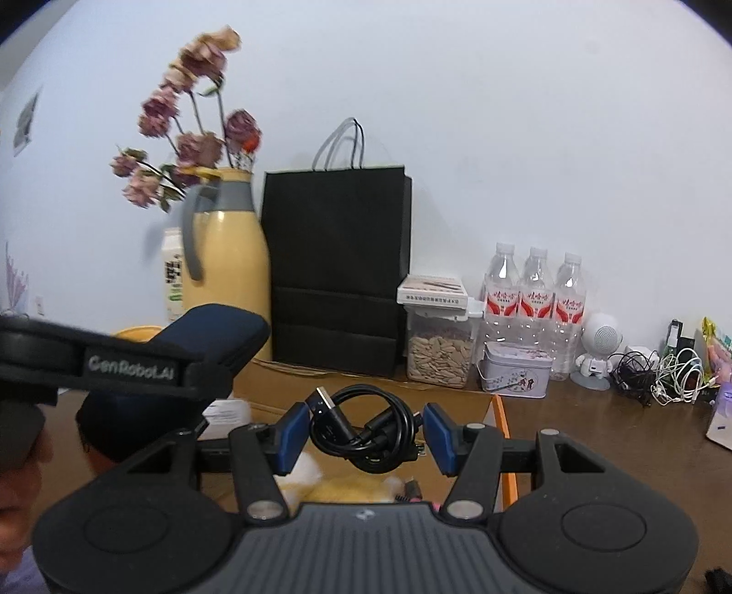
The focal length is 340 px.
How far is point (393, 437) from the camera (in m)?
0.14
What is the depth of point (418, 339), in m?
0.50
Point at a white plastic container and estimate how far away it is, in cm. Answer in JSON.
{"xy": [440, 337], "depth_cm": 49.4}
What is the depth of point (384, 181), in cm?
46.7
